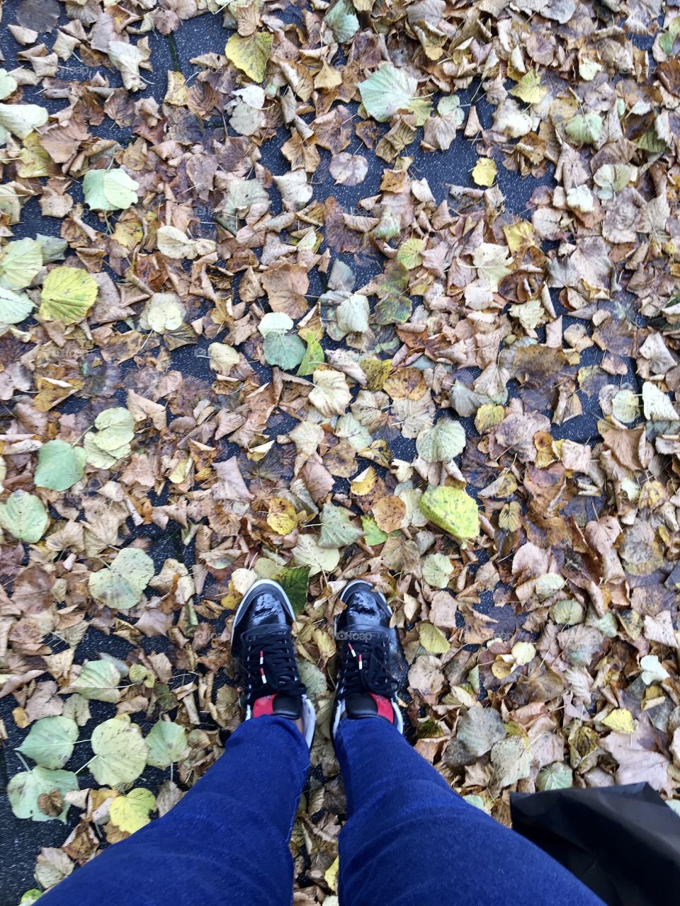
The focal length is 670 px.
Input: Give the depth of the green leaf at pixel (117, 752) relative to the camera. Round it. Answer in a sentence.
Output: Measured from the camera, the green leaf at pixel (117, 752) is 93 centimeters away.
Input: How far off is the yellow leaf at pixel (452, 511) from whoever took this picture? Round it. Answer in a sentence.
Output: Looking through the camera, the yellow leaf at pixel (452, 511) is about 99 centimeters away.
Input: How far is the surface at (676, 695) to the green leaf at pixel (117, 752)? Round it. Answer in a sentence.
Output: The distance of the surface at (676, 695) from the green leaf at pixel (117, 752) is about 83 centimeters.
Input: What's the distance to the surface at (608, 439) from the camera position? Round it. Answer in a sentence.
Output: The range from the camera to the surface at (608, 439) is 105 centimeters.
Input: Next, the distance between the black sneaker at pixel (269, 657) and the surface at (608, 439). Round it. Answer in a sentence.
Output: The real-world distance between the black sneaker at pixel (269, 657) and the surface at (608, 439) is approximately 61 centimeters.
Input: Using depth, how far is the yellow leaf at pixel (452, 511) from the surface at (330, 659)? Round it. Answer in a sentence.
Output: As the crow flies, the yellow leaf at pixel (452, 511) to the surface at (330, 659) is 29 centimeters.
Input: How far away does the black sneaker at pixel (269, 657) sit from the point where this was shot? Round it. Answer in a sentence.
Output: In this image, the depth of the black sneaker at pixel (269, 657) is roughly 94 centimeters.
